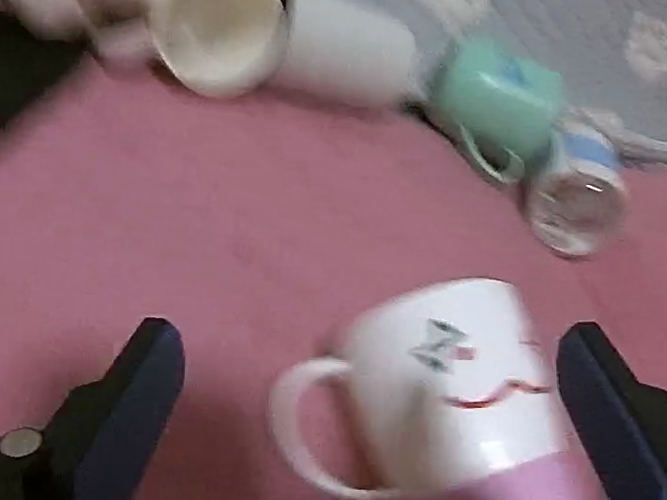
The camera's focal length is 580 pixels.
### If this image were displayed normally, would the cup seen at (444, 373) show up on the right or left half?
right

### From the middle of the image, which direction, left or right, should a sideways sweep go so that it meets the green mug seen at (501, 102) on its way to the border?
right

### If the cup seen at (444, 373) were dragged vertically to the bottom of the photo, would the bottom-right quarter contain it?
yes

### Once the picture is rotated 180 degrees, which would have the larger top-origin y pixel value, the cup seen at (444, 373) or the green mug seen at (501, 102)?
the green mug

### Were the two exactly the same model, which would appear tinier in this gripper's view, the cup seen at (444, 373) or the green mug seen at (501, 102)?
the green mug

